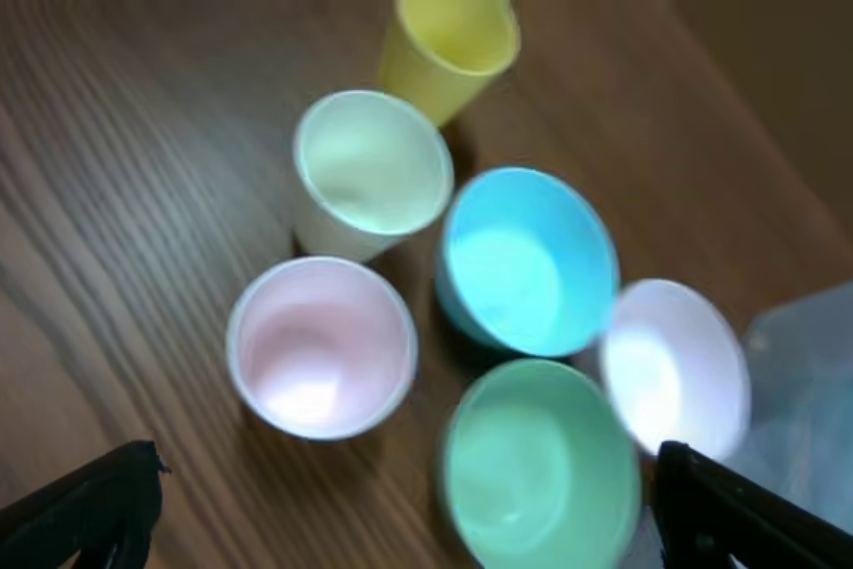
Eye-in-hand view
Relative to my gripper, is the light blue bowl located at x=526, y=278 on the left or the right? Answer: It's right for the light blue bowl located at x=526, y=278.
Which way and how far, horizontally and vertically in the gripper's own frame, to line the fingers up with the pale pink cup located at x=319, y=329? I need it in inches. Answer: The in-plane displacement from the gripper axis to the pale pink cup located at x=319, y=329 amounts to 2.0 in left and 2.9 in down.
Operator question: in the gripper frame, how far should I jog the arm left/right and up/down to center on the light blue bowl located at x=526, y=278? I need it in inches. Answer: The alignment correction needed for the light blue bowl located at x=526, y=278 in gripper coordinates is 3.2 in right and 3.2 in down.
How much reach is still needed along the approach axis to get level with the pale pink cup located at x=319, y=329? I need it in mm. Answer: Around 174 mm to go.
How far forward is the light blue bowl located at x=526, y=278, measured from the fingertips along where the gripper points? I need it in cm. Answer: 25.3 cm along the approach axis.
